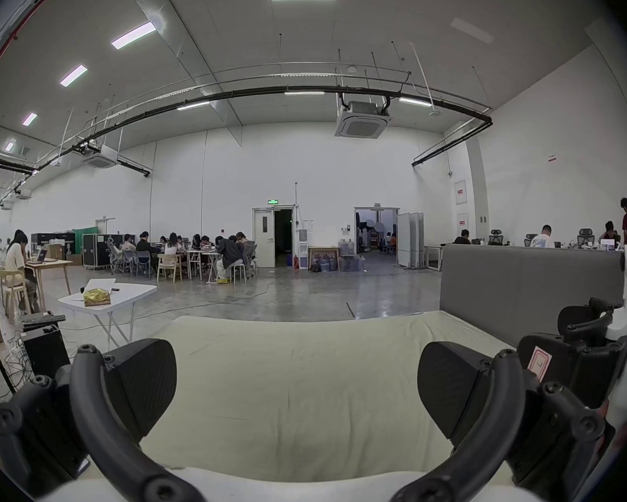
range to the point at (194,337):
1.07 meters.
the point at (360,317) z distance from camera:
2.81 meters.
camera-to-point at (345,66) distance:
4.05 meters.
